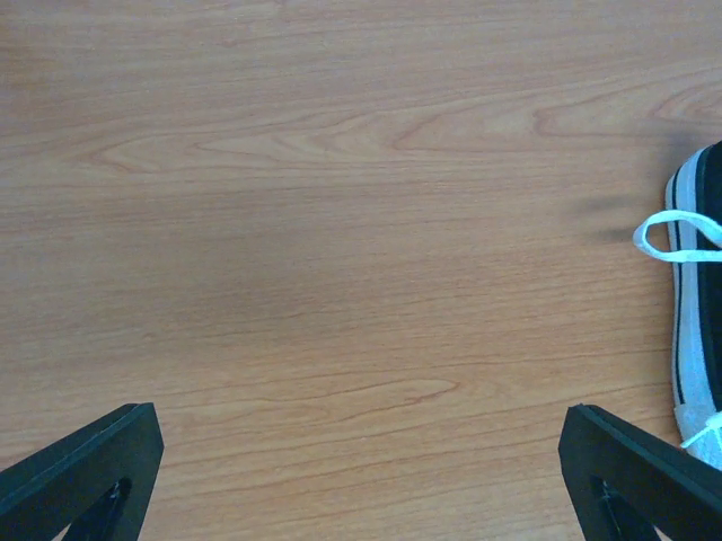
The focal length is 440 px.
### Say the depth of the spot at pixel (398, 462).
23.1 cm

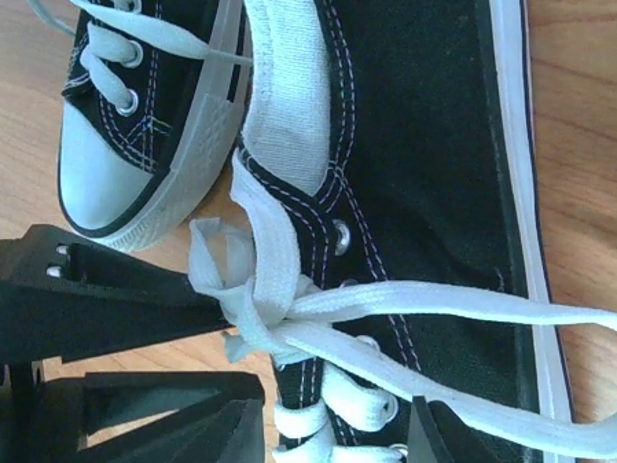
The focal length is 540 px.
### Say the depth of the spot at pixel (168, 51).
18.3 cm

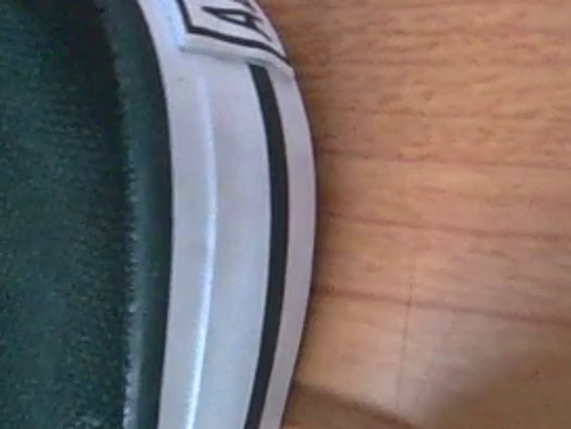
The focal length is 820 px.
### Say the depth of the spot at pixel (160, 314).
8.4 cm

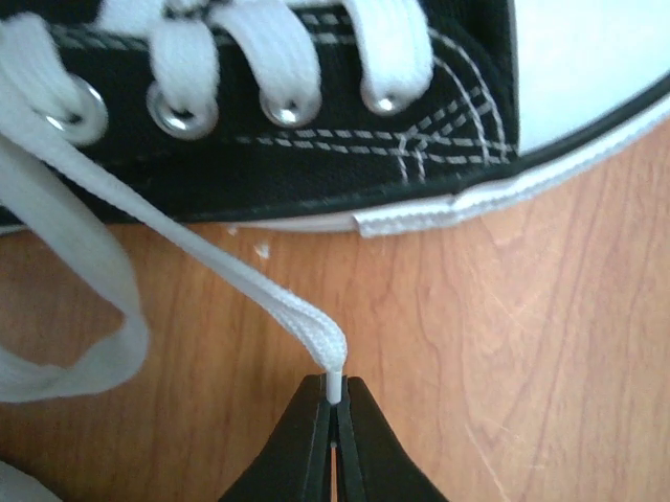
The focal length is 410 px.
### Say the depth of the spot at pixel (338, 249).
10.9 cm

